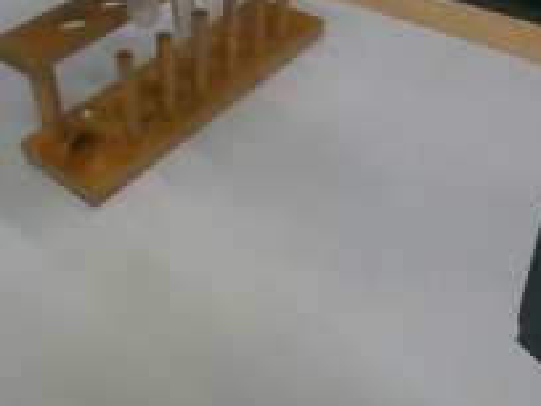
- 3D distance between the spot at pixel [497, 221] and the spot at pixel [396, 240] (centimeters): 5.7
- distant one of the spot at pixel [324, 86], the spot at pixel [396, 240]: spot at pixel [324, 86]
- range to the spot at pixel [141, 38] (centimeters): 44.9
